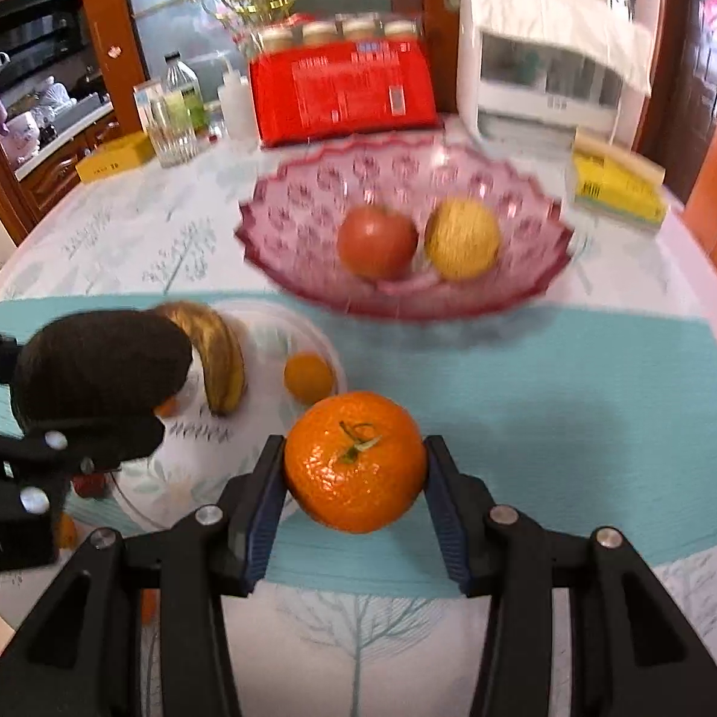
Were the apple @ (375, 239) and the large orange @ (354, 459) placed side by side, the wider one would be the apple.
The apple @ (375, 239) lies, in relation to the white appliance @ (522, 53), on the left side of it in the image.
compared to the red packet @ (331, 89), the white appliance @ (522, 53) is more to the right in this shot.
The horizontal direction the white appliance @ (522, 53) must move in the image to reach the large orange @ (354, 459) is left.
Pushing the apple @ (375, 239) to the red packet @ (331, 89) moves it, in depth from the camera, farther
